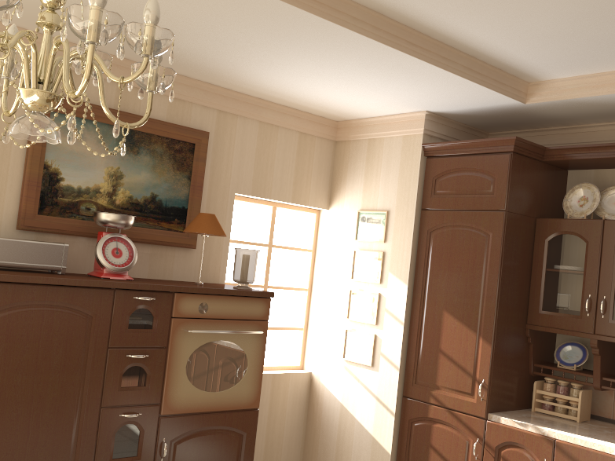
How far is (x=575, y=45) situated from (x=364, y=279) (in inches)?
77.6

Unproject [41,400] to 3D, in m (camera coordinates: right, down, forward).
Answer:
(-1.15, 0.74, 3.08)

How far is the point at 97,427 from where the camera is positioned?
3.24m

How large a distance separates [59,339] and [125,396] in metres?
0.43

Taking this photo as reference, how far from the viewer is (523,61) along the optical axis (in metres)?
3.32

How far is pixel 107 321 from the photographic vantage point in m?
3.26

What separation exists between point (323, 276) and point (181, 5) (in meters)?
2.32

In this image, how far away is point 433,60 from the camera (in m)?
3.20

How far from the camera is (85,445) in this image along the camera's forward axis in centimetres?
321

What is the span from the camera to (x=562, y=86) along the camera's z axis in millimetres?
3514

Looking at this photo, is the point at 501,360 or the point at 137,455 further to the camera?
the point at 501,360

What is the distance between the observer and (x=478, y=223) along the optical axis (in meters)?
3.82

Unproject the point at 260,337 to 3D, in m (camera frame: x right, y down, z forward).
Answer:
(-0.25, 0.58, 3.80)

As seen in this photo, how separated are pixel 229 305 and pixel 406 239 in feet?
3.83

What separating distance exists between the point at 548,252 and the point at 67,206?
2567 millimetres

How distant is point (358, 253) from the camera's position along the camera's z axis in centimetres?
447

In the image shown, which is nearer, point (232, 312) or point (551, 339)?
point (232, 312)

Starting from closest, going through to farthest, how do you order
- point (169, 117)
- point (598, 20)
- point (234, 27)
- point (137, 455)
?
point (598, 20), point (234, 27), point (137, 455), point (169, 117)

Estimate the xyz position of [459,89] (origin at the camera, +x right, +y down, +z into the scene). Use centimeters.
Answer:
(79, -73, 357)

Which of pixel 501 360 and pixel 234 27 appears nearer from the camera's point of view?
pixel 234 27

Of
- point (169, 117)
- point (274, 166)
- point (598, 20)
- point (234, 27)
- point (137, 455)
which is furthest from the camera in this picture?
point (274, 166)

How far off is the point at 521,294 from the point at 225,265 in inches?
68.4

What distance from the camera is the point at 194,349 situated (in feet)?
11.6
